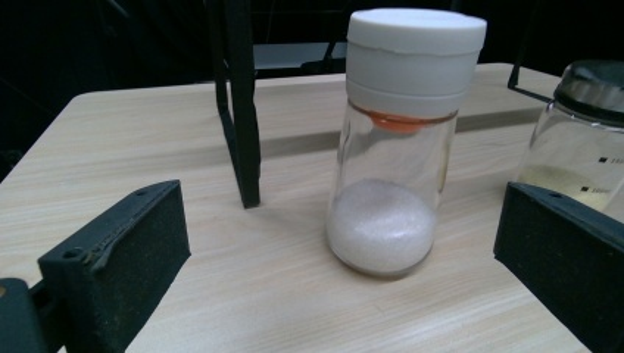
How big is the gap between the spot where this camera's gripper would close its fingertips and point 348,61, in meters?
0.07

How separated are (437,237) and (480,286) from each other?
0.04 meters

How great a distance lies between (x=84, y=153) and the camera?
1.007ft

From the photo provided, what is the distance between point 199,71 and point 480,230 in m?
2.25

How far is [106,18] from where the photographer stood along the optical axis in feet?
4.34

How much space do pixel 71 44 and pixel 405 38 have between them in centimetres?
161.1

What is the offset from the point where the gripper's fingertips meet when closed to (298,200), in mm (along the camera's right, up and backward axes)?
(-20, -11, -139)

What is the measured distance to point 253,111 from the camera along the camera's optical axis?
0.20 meters

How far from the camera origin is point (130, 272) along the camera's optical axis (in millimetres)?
67

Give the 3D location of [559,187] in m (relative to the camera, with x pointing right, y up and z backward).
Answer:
(0.165, -0.007, -0.210)

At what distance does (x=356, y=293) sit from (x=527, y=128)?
0.33 m

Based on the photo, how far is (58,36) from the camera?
49.12 inches

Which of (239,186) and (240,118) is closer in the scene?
(240,118)

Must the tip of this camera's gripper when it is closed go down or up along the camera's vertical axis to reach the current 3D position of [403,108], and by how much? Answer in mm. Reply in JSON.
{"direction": "up", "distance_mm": 36}

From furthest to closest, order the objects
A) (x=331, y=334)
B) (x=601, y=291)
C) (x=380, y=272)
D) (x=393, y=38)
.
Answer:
(x=380, y=272), (x=331, y=334), (x=393, y=38), (x=601, y=291)

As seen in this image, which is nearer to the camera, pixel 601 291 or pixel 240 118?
pixel 601 291

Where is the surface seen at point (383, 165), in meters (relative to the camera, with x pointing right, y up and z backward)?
(0.035, 0.006, -0.155)

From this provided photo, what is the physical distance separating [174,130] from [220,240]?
193 millimetres

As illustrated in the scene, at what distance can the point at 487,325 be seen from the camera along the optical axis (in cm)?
16.5

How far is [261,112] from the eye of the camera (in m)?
0.41

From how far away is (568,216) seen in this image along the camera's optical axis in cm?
7.2

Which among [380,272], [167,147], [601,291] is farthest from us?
[167,147]

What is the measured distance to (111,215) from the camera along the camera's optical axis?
71 millimetres

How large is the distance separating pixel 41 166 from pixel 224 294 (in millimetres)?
234

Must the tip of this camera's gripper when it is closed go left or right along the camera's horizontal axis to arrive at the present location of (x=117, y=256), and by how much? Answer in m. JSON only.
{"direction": "left", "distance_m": 0.048}

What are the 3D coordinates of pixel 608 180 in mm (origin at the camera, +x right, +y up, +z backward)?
(183, -2, -195)

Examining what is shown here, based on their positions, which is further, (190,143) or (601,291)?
(190,143)
